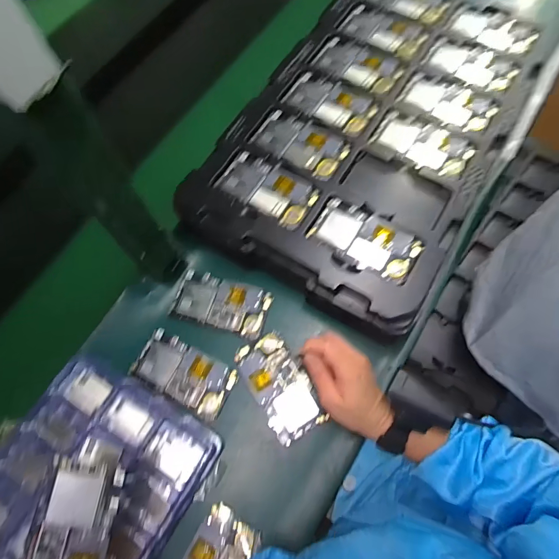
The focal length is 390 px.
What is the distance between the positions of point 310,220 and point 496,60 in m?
0.384

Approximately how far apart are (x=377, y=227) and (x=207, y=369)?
27.4 cm

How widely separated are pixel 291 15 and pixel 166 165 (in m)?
0.422

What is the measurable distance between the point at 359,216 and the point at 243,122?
214mm

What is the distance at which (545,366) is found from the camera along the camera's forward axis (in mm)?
491

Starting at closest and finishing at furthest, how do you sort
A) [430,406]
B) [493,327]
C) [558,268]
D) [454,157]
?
[430,406] → [558,268] → [454,157] → [493,327]

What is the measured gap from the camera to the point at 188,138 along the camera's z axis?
0.654 meters

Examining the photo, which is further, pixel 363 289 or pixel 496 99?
pixel 496 99

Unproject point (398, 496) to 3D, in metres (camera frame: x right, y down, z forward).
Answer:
(0.168, 0.307, 0.546)

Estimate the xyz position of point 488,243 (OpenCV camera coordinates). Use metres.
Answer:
(0.396, -0.069, 0.731)

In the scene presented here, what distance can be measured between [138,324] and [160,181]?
0.758ft

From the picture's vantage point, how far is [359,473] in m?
0.592

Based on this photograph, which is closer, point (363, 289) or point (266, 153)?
point (363, 289)

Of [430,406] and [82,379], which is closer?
[430,406]

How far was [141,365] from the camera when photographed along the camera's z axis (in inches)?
19.14

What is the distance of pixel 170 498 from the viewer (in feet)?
1.351

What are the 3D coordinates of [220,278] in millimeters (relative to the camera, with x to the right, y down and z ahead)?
(-80, -2, 525)

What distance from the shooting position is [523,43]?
59.5cm

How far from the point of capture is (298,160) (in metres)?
0.513

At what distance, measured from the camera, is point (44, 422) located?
0.437 metres

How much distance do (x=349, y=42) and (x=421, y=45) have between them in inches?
4.29

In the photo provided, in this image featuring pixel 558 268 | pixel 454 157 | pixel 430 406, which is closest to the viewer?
pixel 430 406

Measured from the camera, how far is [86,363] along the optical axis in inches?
18.14
